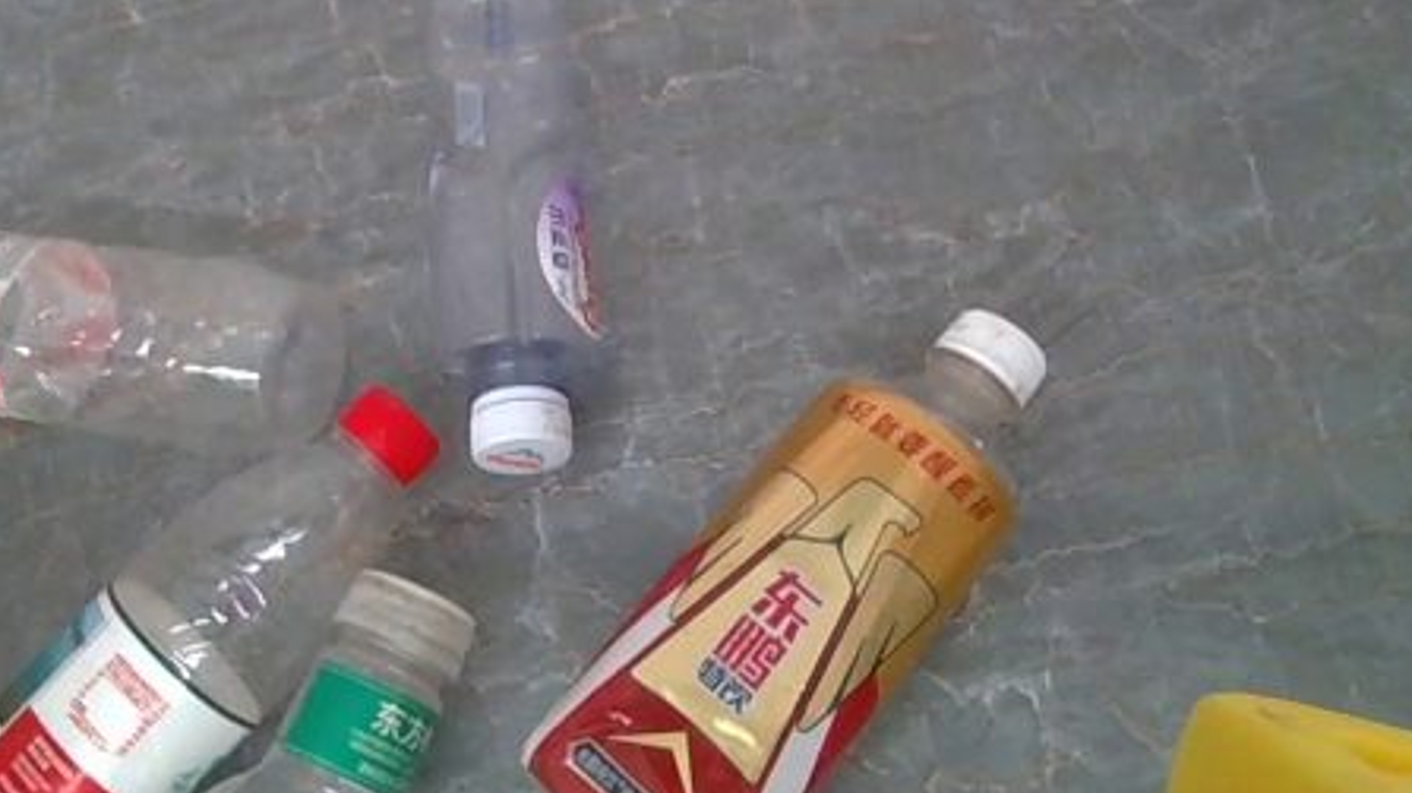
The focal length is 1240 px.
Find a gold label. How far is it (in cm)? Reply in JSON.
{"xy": [867, 526], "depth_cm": 31.8}
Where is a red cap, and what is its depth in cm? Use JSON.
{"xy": [374, 421], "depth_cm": 38.9}
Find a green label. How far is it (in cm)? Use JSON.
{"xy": [361, 731], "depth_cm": 34.2}
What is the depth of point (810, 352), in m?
0.413
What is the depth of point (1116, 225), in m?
0.408
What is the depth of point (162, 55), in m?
0.555
